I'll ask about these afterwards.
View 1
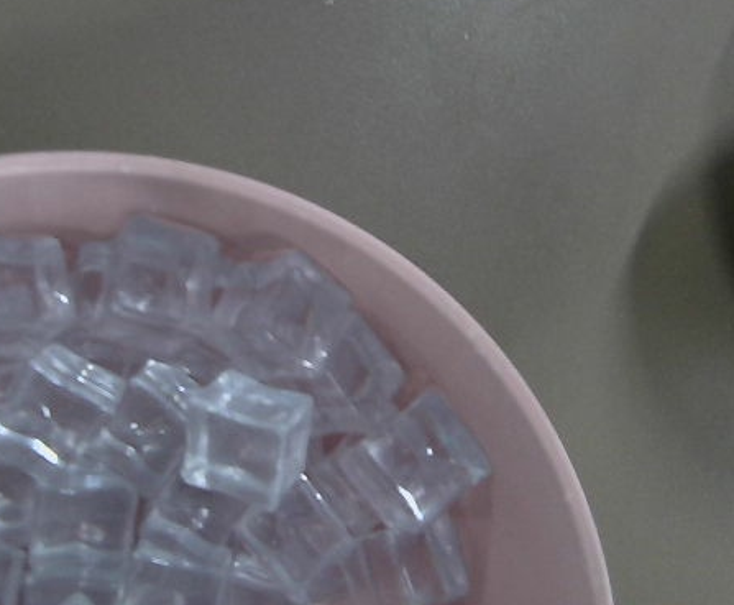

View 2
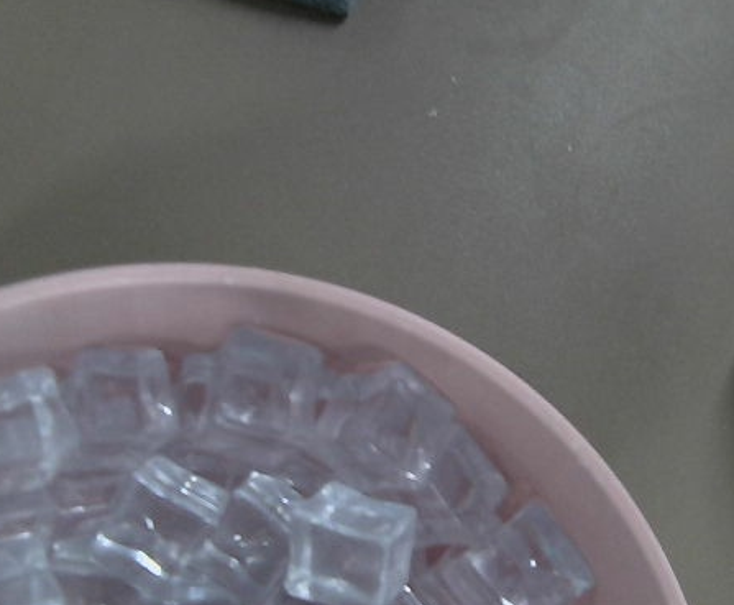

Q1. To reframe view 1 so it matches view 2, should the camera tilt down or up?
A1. up

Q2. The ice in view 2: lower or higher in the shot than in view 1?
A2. lower

